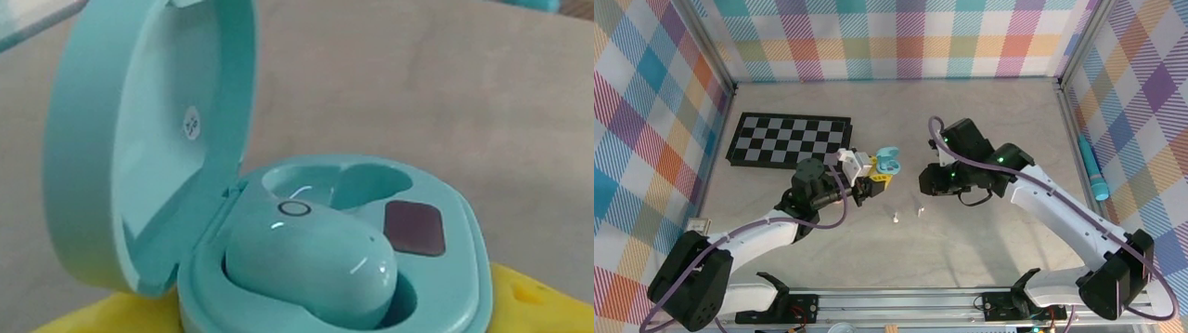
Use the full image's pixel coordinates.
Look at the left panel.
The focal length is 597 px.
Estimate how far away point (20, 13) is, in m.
0.61
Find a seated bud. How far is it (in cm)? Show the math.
Pixel: (312, 268)
Endpoints: (231, 224), (395, 292)
Apparent span = √((395 - 231)² + (292 - 224)²) = 178 px
Actual span ≈ 2.1 cm
Depth = focal length · actual span / apparent span = 597 · 2.1 / 178 = 7.0 cm
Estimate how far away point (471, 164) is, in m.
0.43
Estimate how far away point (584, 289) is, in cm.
33.6
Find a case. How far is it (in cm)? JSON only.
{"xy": [357, 326], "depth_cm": 6.5}
